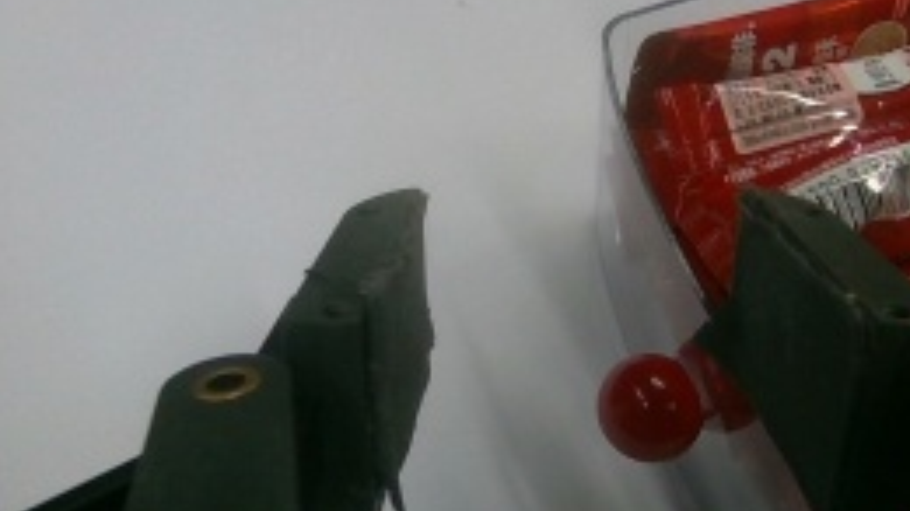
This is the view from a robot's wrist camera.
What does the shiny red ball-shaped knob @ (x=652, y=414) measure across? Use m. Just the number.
0.016

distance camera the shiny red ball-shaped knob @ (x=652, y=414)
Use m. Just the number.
0.119

